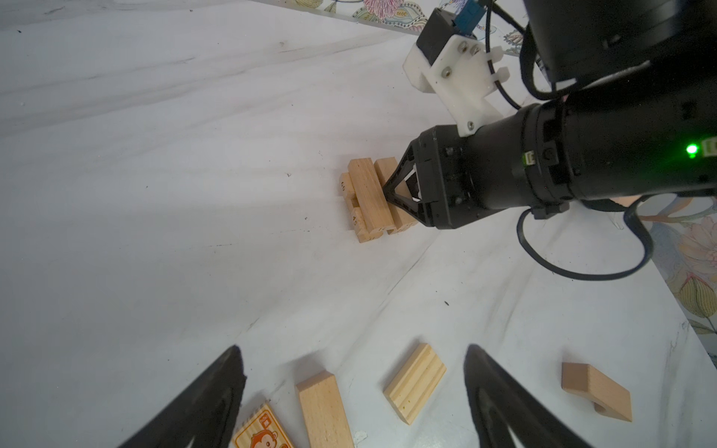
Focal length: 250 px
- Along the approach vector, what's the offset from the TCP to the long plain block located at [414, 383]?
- That'd be 80 mm.
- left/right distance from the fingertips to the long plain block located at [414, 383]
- From here, 57 mm to the right.
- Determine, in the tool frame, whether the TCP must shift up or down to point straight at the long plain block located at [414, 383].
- Move down.
